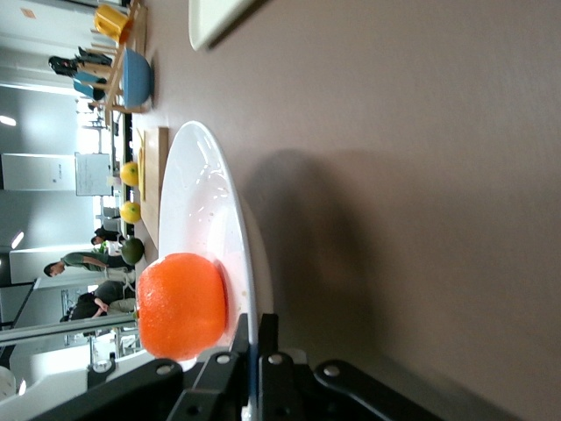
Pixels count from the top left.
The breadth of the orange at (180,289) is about 5.5 centimeters.
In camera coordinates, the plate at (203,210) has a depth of 26.5 centimeters.
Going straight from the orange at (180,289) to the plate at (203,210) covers 7.3 centimeters.
